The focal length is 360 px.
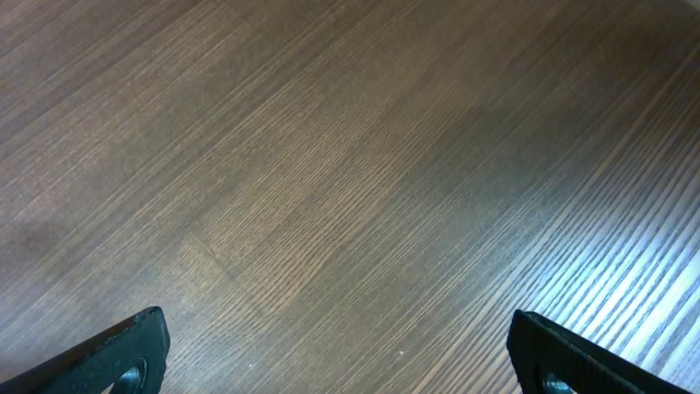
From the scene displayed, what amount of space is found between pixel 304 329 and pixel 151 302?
127mm

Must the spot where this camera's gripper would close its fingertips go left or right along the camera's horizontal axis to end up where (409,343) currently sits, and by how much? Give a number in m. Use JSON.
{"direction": "right", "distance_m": 0.051}

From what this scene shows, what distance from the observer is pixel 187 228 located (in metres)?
0.30

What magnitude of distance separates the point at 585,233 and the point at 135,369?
1.125 ft

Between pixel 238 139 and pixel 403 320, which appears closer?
pixel 403 320

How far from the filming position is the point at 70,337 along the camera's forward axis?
0.28m

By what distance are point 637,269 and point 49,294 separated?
0.49 m

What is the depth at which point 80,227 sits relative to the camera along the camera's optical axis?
0.30m

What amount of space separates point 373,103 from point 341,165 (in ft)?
0.21

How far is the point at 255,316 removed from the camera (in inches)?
11.33

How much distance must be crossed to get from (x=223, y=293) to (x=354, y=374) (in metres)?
0.12

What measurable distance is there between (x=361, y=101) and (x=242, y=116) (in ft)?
0.35

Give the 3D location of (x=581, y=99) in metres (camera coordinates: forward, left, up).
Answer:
(0.330, -0.220, 0.090)

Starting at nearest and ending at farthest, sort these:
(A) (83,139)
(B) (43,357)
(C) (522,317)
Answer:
1. (C) (522,317)
2. (B) (43,357)
3. (A) (83,139)

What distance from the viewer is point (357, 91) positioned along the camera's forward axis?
1.066 feet

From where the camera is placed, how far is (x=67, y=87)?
1.045ft

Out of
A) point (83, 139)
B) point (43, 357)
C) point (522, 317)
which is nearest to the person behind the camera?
point (522, 317)

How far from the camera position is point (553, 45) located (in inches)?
13.35

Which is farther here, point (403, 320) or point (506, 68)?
point (506, 68)

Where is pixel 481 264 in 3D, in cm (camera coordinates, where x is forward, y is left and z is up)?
(30.0, -11.5, -5.8)

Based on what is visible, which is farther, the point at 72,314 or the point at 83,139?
the point at 83,139

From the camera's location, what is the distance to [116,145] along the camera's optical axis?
0.31 metres

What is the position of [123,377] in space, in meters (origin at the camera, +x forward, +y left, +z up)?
(0.077, 0.049, -0.040)

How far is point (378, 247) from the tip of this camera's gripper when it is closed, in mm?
208

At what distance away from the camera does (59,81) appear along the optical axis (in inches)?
12.57

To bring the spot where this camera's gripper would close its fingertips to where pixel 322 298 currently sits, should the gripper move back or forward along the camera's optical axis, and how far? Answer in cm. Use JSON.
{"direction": "forward", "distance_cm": 19.7}

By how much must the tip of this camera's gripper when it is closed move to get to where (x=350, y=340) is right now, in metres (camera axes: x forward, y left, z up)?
(0.192, -0.003, -0.083)
